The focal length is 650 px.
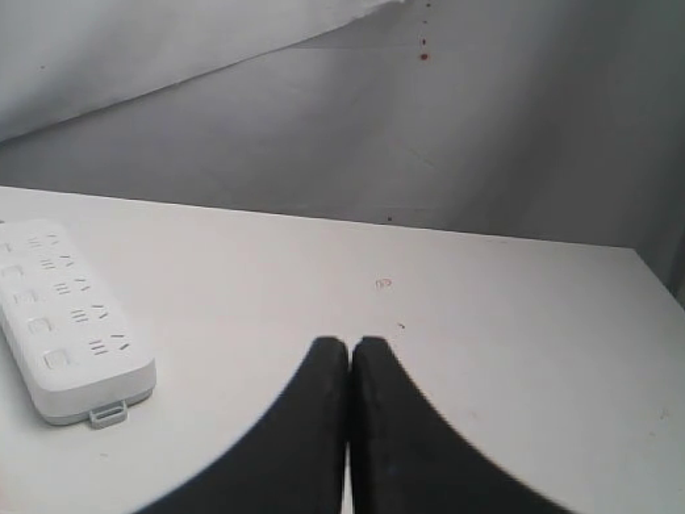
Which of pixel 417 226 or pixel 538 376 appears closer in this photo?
pixel 538 376

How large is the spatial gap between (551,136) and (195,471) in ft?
2.534

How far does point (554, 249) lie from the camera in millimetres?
722

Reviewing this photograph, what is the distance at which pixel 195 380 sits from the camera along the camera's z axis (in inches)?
17.60

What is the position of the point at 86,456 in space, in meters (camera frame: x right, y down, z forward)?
(-0.146, 0.114, 0.377)

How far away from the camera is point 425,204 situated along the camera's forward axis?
101.9 cm

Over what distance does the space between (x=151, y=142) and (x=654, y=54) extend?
2.396 feet

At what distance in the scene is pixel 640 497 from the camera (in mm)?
400

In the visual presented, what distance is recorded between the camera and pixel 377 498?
0.224 ft

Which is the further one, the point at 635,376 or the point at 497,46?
the point at 497,46

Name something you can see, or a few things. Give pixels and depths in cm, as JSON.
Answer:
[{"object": "power strip", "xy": [59, 316], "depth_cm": 44.8}]

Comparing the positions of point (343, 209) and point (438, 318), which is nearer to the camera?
point (438, 318)

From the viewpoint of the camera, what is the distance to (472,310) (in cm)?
57.5

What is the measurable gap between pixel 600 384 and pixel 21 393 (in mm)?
408

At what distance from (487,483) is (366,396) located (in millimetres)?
27

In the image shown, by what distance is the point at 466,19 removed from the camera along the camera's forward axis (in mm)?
887

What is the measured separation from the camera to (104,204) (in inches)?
27.20

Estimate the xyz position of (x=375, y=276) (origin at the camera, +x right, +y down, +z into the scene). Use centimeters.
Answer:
(3.1, 1.9, 61.1)
